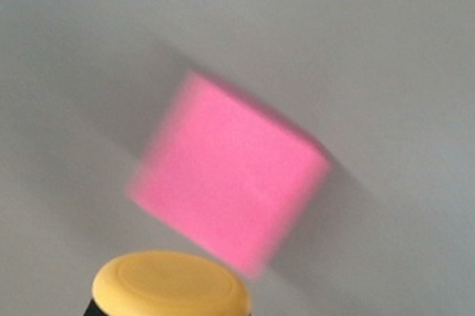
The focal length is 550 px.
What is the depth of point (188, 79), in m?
0.279
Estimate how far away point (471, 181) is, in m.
0.261
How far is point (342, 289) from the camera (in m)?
0.277
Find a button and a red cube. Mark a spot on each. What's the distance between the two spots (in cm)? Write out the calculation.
Button: at (171, 296), depth ~ 12.9 cm
Red cube: at (229, 171), depth ~ 21.9 cm
Offset in the image plane ~ 3.0 cm
Depth offset = 21.9 - 12.9 = 9.0 cm
Total distance = sqrt(offset in the image plane**2 + depth offset**2) = sqrt(3.0**2 + 9.0**2) = 9.5 cm
